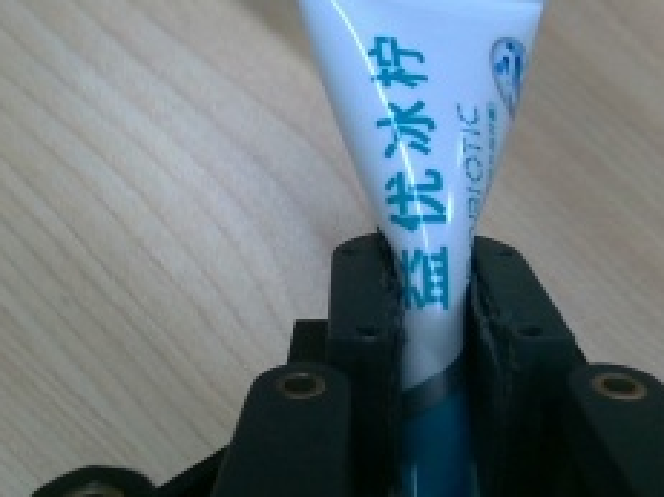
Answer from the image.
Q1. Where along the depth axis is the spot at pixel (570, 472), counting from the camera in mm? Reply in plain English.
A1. The spot at pixel (570, 472) lies at roughly 69 mm from the camera.

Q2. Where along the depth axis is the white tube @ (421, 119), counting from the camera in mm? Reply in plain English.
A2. The white tube @ (421, 119) lies at roughly 86 mm from the camera.

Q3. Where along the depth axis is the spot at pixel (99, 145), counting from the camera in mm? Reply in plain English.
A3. The spot at pixel (99, 145) lies at roughly 172 mm from the camera.

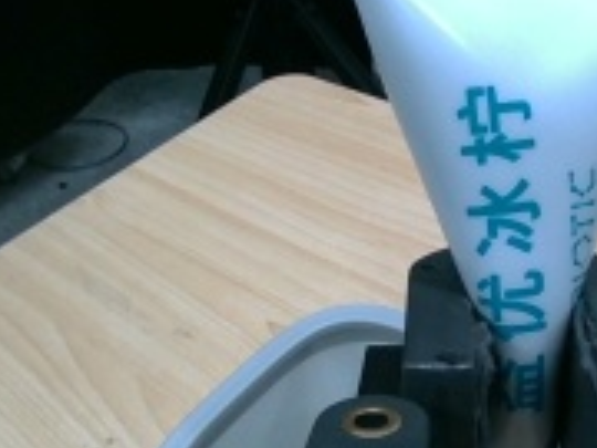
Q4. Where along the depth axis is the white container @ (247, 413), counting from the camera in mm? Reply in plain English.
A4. The white container @ (247, 413) lies at roughly 174 mm from the camera.

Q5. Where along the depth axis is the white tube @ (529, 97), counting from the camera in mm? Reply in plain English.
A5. The white tube @ (529, 97) lies at roughly 76 mm from the camera.

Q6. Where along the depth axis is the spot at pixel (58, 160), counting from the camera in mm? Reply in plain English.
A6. The spot at pixel (58, 160) lies at roughly 1698 mm from the camera.

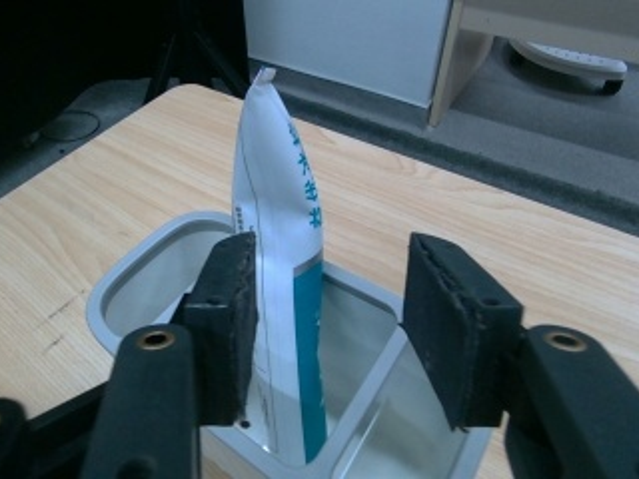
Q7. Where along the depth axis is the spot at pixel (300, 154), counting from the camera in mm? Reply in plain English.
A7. The spot at pixel (300, 154) lies at roughly 149 mm from the camera.

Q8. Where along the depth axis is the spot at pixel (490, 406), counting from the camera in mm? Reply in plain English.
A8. The spot at pixel (490, 406) lies at roughly 75 mm from the camera.

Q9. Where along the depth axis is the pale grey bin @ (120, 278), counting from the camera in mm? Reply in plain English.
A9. The pale grey bin @ (120, 278) lies at roughly 178 mm from the camera.

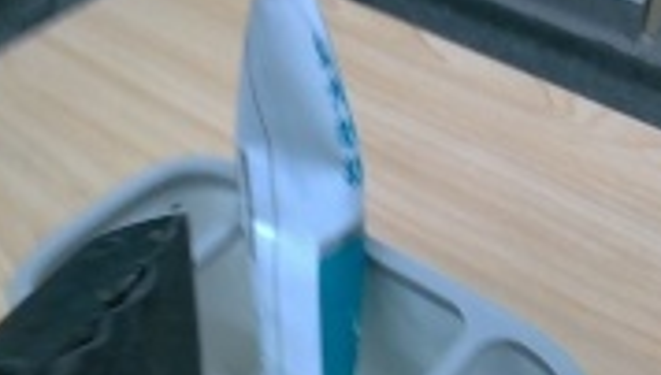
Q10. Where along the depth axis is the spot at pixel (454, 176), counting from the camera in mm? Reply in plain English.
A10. The spot at pixel (454, 176) lies at roughly 399 mm from the camera.

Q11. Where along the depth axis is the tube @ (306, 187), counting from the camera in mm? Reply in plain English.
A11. The tube @ (306, 187) lies at roughly 210 mm from the camera.

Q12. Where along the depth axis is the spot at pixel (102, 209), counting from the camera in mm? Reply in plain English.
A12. The spot at pixel (102, 209) lies at roughly 245 mm from the camera.

